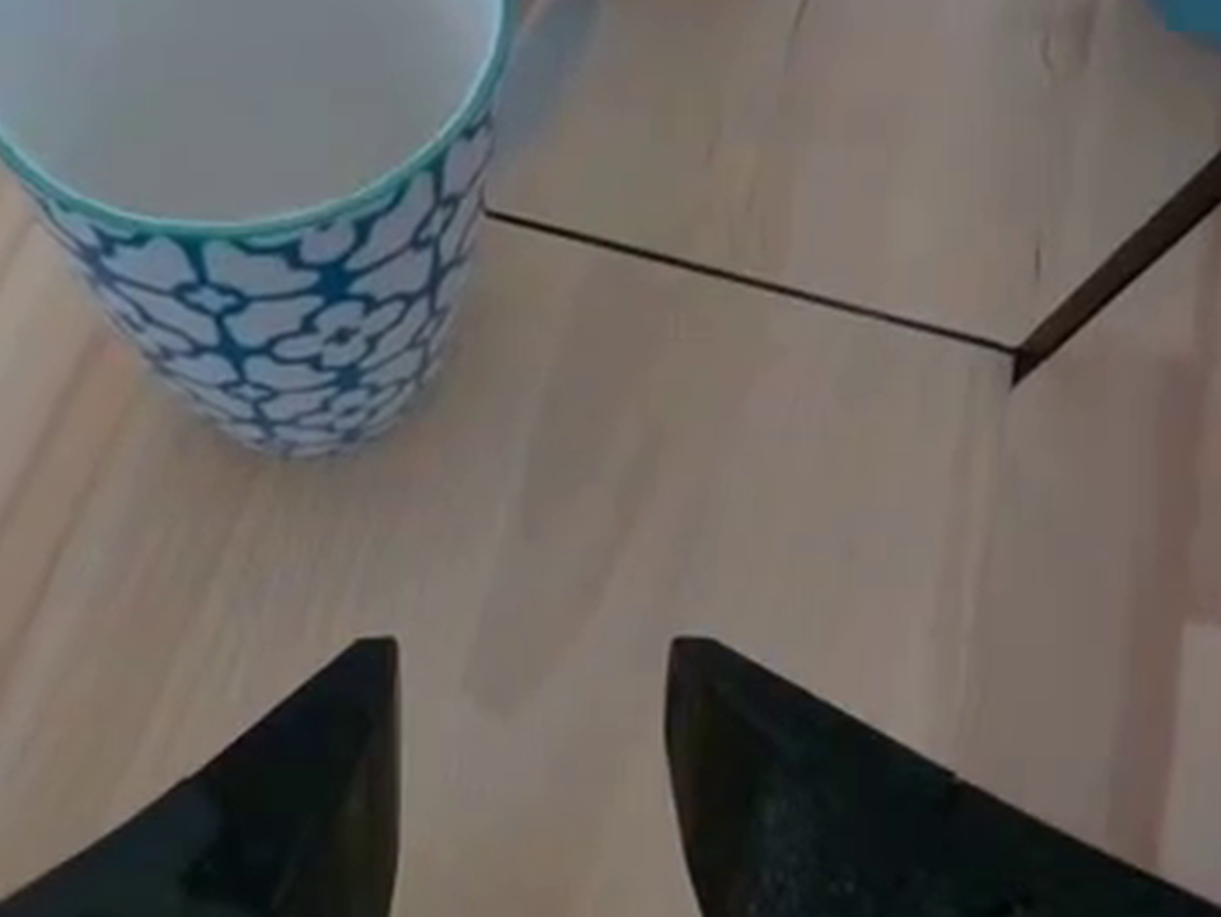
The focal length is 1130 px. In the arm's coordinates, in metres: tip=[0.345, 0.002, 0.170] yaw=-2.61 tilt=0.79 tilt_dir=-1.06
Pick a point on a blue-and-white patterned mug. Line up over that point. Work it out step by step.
Blue-and-white patterned mug: pixel (273, 40)
Where the gripper would land: (478, 896)
Error right in the image ≈ -0.039 m
Error up in the image ≈ 0.118 m
Image right, in the arm's axes = (cos(yaw), sin(yaw)) = (cos(-2.61), sin(-2.61)) = (-0.862, -0.507)
Image up, in the arm's axes = (-sin(yaw), cos(yaw)) = (0.507, -0.862)
Move = error right · image right + error up · image up = -0.039 · (-0.862, -0.507) + 0.118 · (0.507, -0.862) = (0.093, -0.082) m
Goal = tip + move = (0.345, 0.002) + (0.093, -0.082) = (0.438, -0.080) m
Length of the move = √(0.093² + (-0.082)²) = 0.124 m
Lined up before the move (within 0.02 m)? 0.124 ≥ 0.02, so no
